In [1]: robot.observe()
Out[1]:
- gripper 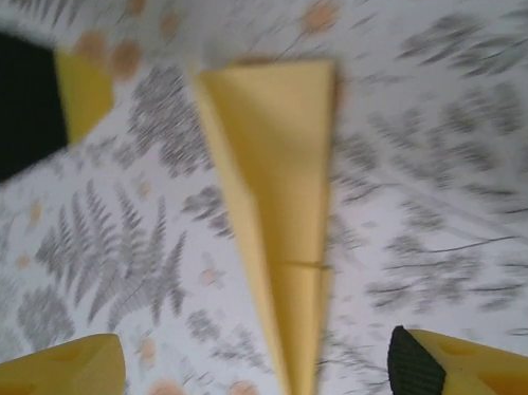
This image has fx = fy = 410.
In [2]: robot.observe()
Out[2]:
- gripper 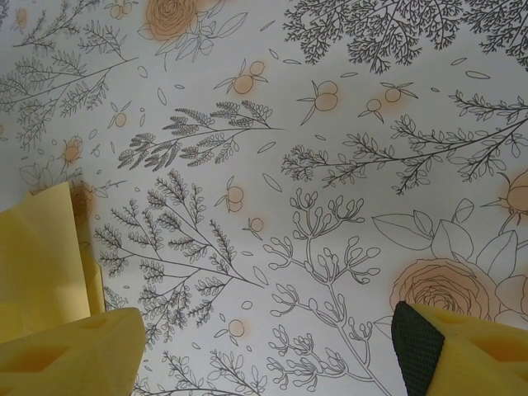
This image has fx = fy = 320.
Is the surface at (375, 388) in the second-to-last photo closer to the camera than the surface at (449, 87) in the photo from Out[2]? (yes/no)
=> no
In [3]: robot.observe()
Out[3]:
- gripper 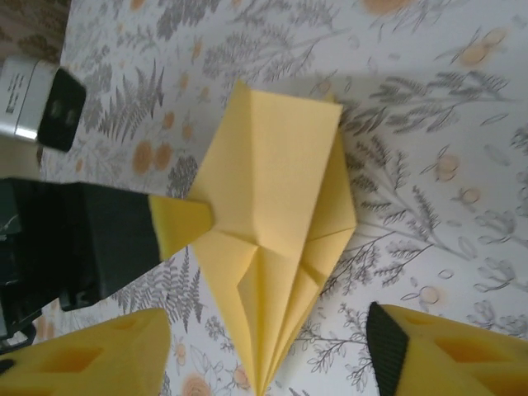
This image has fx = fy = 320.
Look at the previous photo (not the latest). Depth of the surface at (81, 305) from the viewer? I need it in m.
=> 0.20 m
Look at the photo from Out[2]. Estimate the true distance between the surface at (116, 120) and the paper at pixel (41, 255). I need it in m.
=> 0.10 m
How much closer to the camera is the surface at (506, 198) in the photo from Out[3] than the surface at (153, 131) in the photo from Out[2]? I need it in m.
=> 0.05 m
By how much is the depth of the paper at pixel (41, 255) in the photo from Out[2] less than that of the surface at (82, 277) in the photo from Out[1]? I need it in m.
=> 0.08 m
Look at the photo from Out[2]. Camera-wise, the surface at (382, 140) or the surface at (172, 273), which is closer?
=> the surface at (382, 140)
